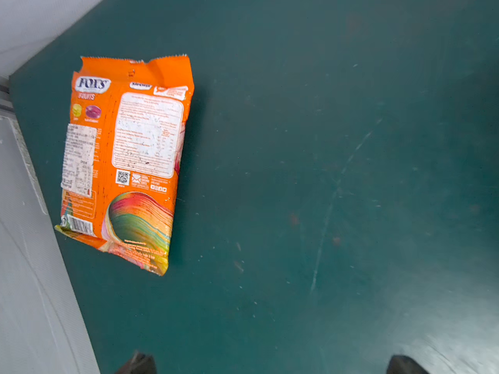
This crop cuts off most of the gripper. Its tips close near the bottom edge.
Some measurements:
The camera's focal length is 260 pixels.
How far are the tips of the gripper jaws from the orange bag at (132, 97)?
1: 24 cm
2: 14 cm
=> 1
